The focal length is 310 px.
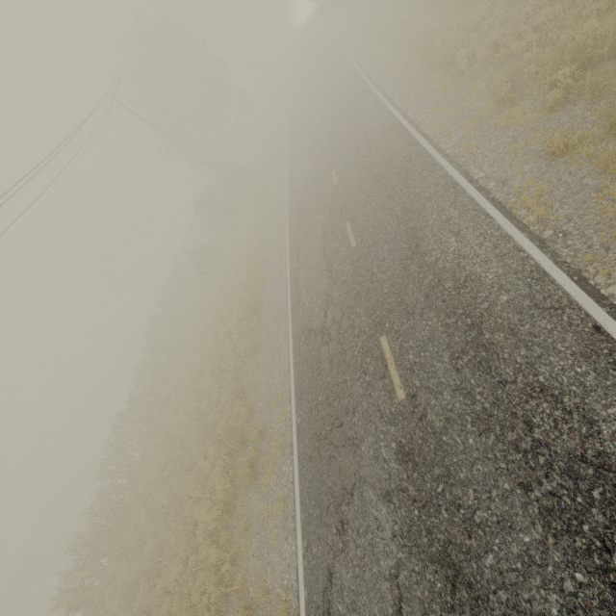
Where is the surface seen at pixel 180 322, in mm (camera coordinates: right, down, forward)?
(-9938, 1163, 24000)

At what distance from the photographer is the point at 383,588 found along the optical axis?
528cm

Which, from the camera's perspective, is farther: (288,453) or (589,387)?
(288,453)

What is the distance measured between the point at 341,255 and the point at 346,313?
8.87 ft

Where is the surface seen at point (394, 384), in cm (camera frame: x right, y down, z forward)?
(195, 173, 697)

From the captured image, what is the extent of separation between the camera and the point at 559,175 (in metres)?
6.63

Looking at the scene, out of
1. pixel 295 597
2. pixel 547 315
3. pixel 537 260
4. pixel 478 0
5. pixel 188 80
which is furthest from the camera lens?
pixel 188 80

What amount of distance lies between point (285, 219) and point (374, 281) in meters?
10.3

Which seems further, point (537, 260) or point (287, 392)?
point (287, 392)

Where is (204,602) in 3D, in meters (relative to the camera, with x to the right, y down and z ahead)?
(-2.83, 8.03, 8.41)

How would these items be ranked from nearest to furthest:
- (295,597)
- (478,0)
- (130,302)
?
(295,597) < (478,0) < (130,302)

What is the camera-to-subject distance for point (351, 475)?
674 centimetres

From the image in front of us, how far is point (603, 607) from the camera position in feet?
11.6

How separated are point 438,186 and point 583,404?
6.79 meters

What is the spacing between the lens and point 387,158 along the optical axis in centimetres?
1199

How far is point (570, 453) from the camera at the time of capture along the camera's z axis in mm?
4344

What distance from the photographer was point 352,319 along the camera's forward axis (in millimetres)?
9078

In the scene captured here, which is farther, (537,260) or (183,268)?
(183,268)

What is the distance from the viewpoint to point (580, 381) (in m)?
4.64

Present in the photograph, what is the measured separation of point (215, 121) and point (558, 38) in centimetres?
3186

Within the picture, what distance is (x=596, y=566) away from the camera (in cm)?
371
